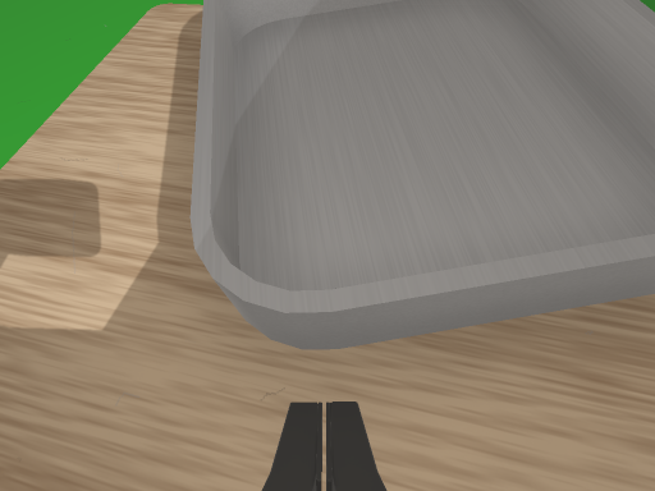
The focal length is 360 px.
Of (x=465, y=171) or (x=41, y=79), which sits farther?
(x=41, y=79)

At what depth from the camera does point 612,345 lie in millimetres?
140

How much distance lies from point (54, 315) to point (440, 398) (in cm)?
17.2

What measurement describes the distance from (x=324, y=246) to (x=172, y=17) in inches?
10.47

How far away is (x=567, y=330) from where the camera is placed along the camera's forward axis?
0.144 m

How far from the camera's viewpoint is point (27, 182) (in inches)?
8.34

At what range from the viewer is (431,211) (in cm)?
17.6

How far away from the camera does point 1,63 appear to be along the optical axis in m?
0.285

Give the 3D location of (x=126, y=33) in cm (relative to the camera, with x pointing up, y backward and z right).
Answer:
(17.3, -29.5, -16.5)

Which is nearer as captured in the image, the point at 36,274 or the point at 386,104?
the point at 36,274

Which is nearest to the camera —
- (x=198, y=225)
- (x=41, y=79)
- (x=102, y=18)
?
(x=198, y=225)

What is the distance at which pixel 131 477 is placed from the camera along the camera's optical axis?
0.423 ft

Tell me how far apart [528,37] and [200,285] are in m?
0.264

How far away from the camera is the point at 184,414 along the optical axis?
0.455ft

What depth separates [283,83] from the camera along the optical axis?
238mm

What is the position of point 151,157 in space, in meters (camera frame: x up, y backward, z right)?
(0.052, -0.215, -0.105)

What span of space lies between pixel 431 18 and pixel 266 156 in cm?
17.3
